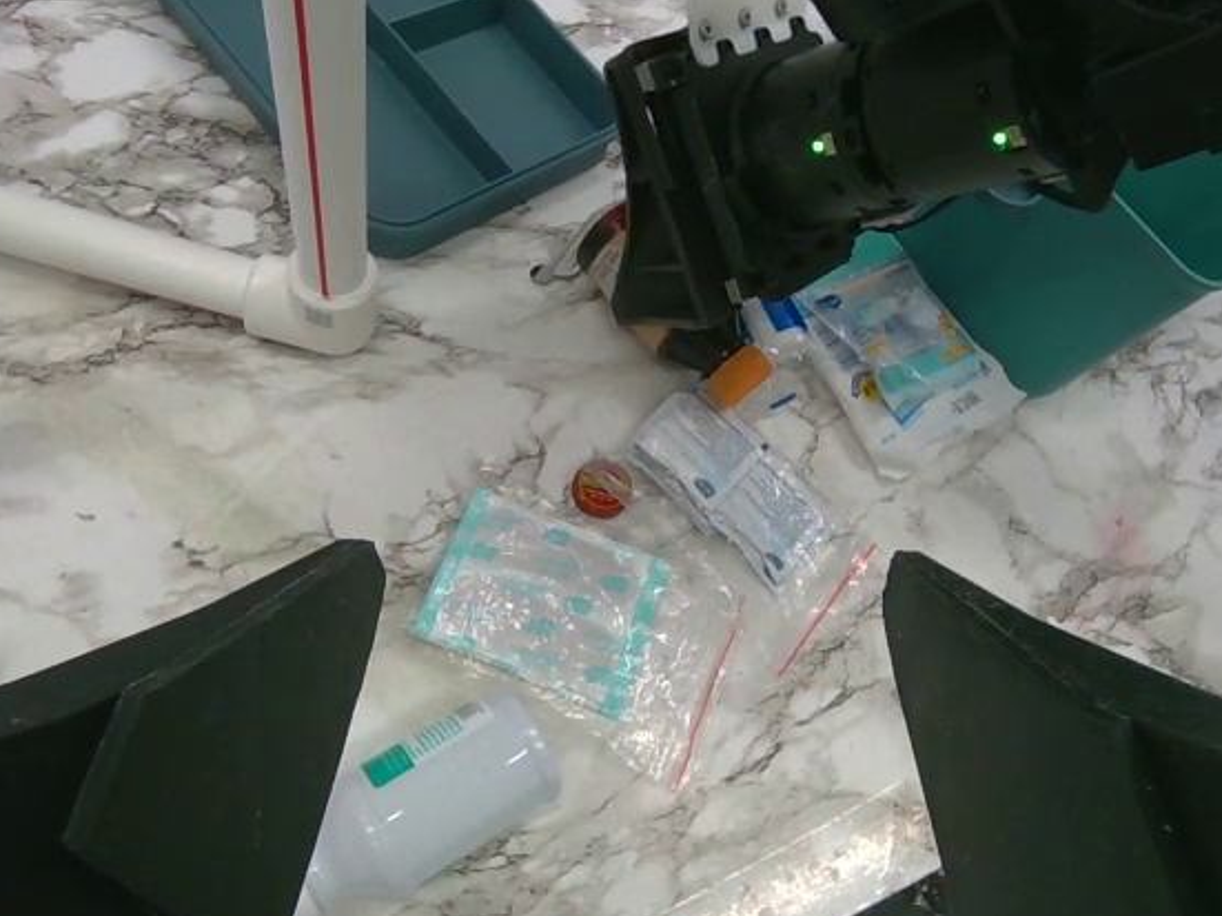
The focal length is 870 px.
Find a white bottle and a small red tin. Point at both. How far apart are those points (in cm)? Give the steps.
White bottle: at (435, 788), depth ≈ 27.8 cm
Small red tin: at (604, 489), depth ≈ 37.7 cm
Gap across the image ≈ 10.5 cm
Depth gap = 37.7 − 27.8 = 9.9 cm
Distance = √(gap across the image² + depth gap²) = √(10.5² + 9.9²) = 14.4 cm
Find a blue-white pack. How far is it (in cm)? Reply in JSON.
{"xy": [899, 353], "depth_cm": 42.8}
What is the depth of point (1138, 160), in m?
0.213
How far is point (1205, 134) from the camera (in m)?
0.200
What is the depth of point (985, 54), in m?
0.221
